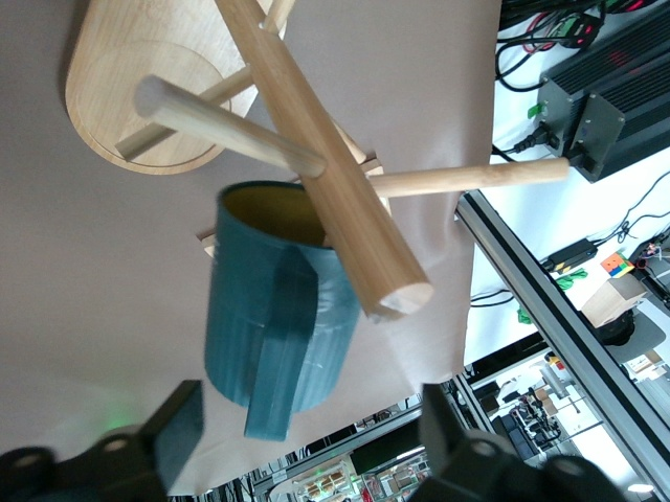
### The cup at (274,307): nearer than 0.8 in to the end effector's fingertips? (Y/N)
N.

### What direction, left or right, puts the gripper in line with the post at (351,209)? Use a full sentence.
With the gripper as reference, the post at (351,209) sits to the right.

